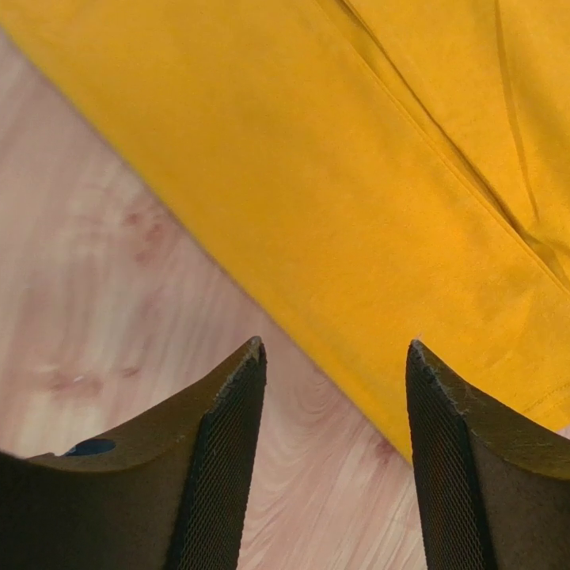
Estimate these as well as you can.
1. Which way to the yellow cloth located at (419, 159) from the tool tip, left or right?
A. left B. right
B
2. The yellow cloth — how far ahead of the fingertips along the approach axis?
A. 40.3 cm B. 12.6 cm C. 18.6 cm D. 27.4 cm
B
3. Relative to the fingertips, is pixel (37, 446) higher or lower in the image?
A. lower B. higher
A
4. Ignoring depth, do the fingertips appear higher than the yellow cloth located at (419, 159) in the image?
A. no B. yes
A
